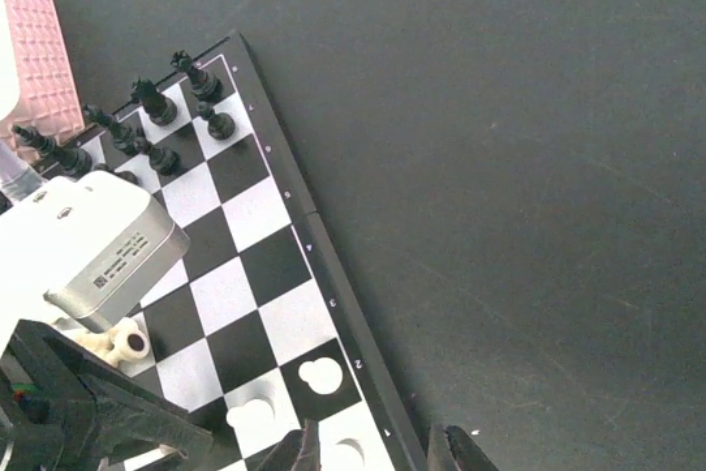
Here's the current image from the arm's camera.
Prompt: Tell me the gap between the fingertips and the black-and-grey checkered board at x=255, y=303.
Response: 167 mm

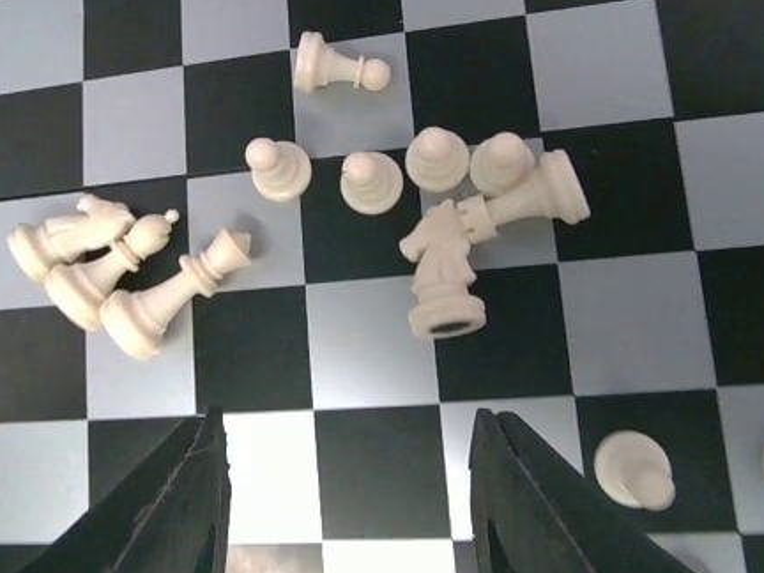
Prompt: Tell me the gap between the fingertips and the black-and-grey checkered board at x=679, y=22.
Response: 138 mm

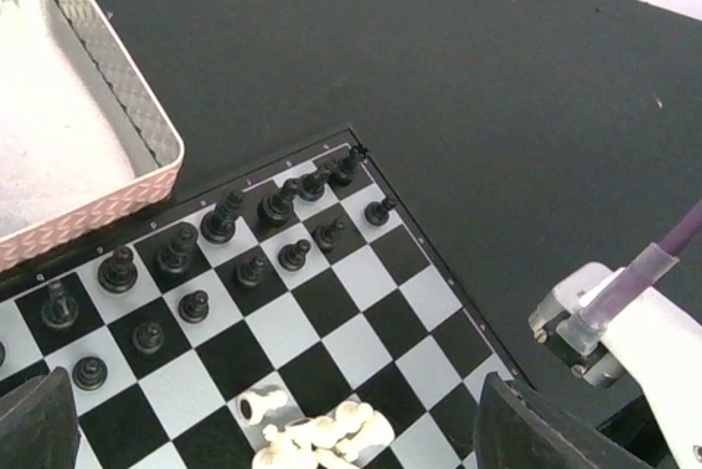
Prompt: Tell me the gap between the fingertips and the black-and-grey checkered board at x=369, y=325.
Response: 240 mm

